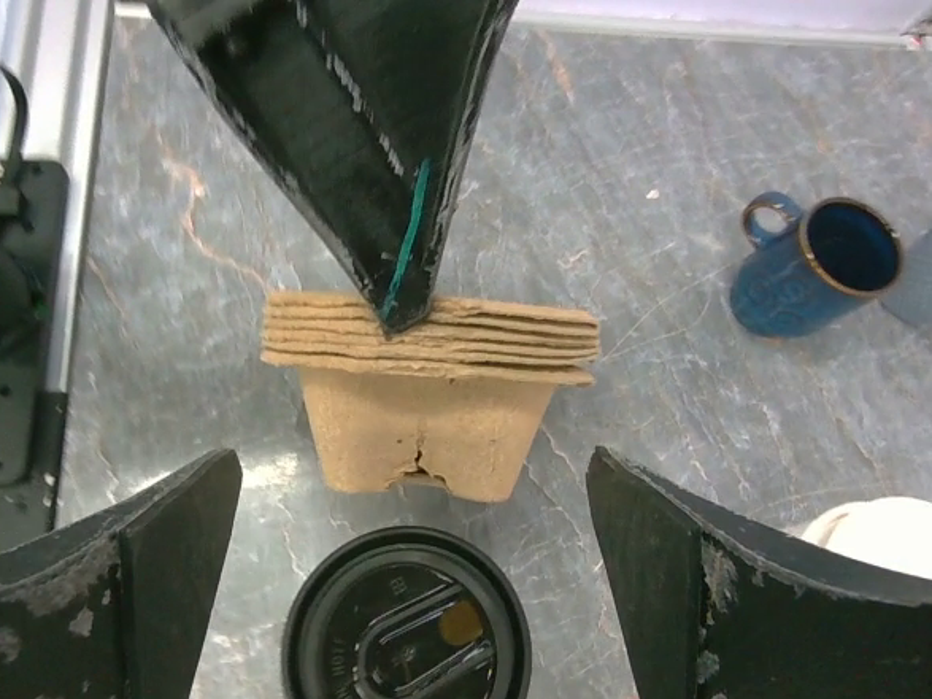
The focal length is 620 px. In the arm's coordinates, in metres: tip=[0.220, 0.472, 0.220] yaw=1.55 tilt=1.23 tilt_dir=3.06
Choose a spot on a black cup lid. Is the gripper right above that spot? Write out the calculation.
Black cup lid: at (408, 636)
Spot straight below the gripper: (377, 523)
Offset right in the image ~ 0.011 m
Offset up in the image ~ -0.040 m
Image right, in the arm's axes = (cos(yaw), sin(yaw)) = (cos(1.55), sin(1.55)) = (0.021, 1.000)
Image up, in the arm's axes = (-sin(yaw), cos(yaw)) = (-1.000, 0.021)
Move = offset right * image right + offset up * image up = 0.011 * (0.021, 1.000) + (-0.040) * (-1.000, 0.021) = (0.040, 0.010) m
Goal = tip + move = (0.220, 0.472) + (0.040, 0.010) = (0.260, 0.482) m
Length of the move = sqrt(0.040**2 + 0.010**2) = 0.041 m
Lined up (within 0.02 m)? 0.041 >= 0.02, so no
